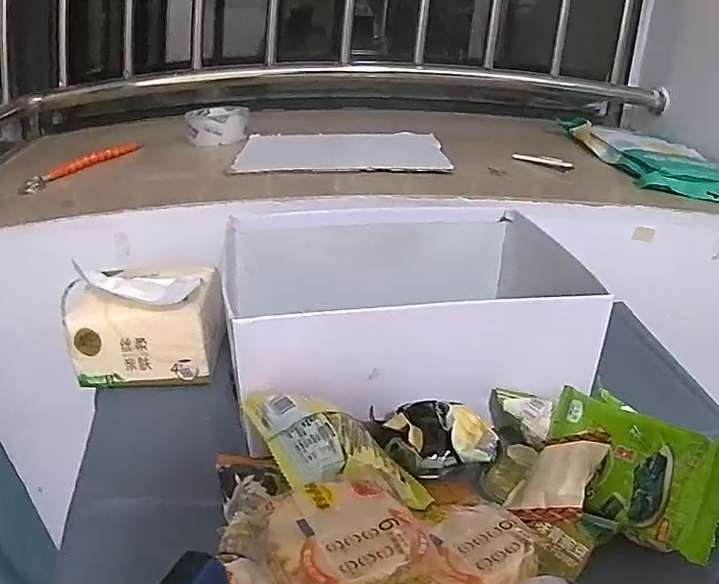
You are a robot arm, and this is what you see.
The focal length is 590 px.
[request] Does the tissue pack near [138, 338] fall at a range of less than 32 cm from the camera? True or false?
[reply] false
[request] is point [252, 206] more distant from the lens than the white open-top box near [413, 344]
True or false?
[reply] true
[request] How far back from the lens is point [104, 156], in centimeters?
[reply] I'd say 79.1 cm.
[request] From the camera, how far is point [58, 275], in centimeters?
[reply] Estimated at 61.3 cm.
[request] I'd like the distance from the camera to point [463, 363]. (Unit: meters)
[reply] Roughly 0.432 m.
